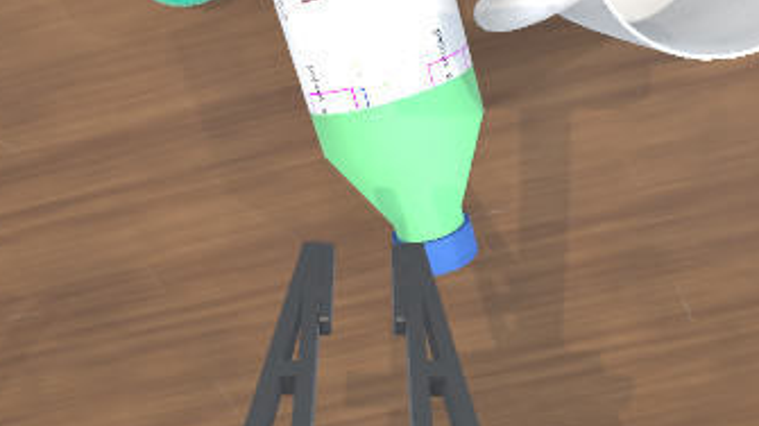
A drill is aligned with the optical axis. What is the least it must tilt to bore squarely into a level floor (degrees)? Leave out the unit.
20
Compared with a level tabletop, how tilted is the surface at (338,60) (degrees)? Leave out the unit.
25
